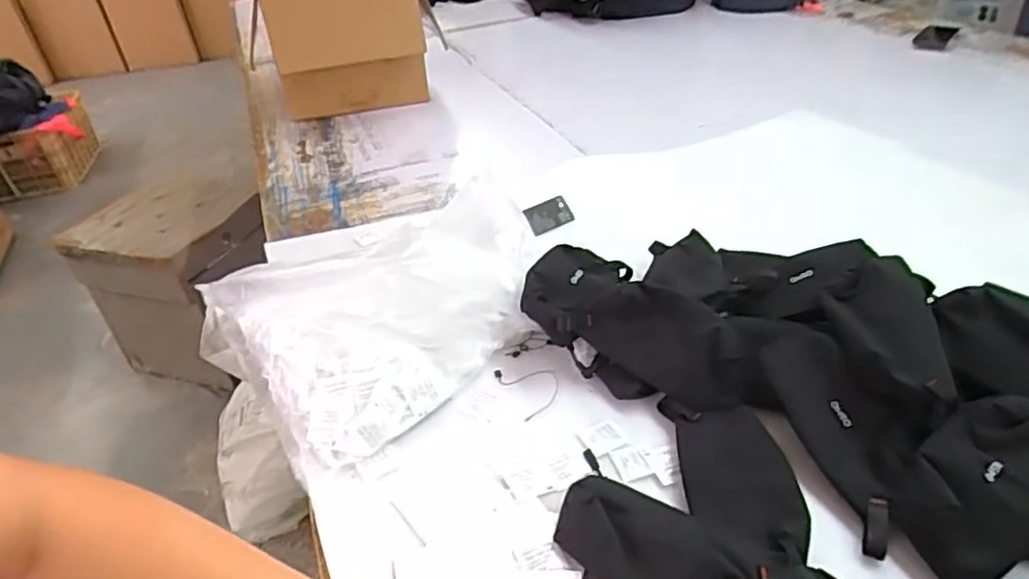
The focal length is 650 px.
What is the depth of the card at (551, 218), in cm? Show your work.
Opposite edges: (528, 223), (569, 206)
True span ≈ 7.1 cm
Apparent span = √((569 − 528)² + (223 − 206)²) = 44 px
Distance from the camera = focal length × true span / apparent span = 650 × 7.1 / 44 = 104.9 cm
